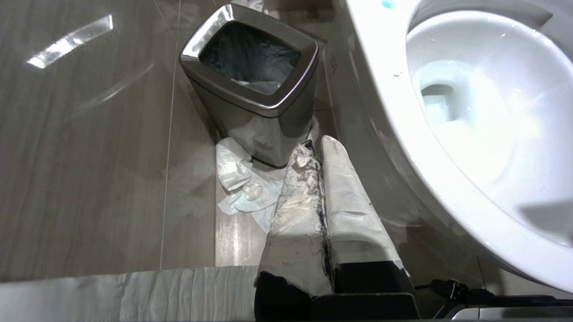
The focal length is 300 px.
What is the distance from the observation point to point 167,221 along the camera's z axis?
479 mm

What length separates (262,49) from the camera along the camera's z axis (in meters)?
0.607

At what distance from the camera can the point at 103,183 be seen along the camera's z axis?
0.330m

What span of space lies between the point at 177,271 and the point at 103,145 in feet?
0.576

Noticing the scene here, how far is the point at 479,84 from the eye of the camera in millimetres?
537

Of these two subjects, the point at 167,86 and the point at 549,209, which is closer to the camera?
the point at 549,209

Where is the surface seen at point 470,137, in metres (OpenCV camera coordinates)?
(0.324, -0.042, 0.521)

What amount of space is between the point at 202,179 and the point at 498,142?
22.67 inches

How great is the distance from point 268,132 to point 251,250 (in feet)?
0.990

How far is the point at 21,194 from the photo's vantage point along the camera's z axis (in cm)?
23.3

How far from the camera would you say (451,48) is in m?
0.517

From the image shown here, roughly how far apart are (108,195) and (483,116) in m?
0.595

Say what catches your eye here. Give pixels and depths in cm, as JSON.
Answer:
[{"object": "bowl", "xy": [475, 111], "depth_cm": 53.5}]

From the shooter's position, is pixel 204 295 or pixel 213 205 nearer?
pixel 204 295

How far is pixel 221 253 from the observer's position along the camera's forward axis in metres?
0.704

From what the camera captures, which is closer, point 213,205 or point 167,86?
point 167,86

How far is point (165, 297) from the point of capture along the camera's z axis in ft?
0.755

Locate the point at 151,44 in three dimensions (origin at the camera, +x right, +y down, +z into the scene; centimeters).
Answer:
(-21.3, -18.5, 47.3)
